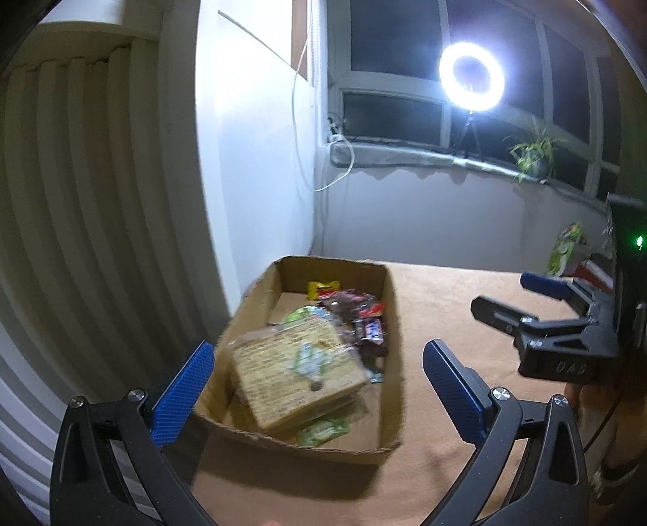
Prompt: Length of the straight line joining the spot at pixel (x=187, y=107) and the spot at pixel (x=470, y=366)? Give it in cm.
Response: 40.0

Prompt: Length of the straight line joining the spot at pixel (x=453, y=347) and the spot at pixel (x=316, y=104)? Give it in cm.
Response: 76.7

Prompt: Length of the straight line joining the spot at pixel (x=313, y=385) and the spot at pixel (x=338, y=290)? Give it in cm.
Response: 19.1

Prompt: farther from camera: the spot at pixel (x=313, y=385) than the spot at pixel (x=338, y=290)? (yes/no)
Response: No

